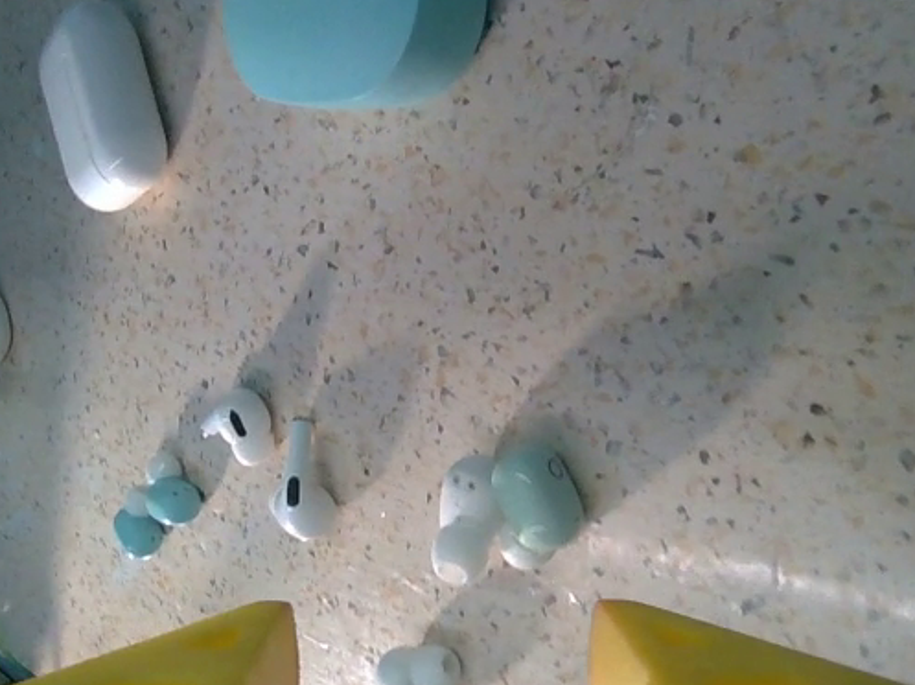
To pass between the pale earbud located at [472, 518] and the white earbud located at [238, 418] without going around either, which side of the white earbud located at [238, 418] should the fingers skim past, left or right?
A. left B. right
-> B.
Compared with the pale earbud located at [472, 518], which side edge of the frame is the white earbud located at [238, 418] farther from, left or right?
A. right B. left
-> A.
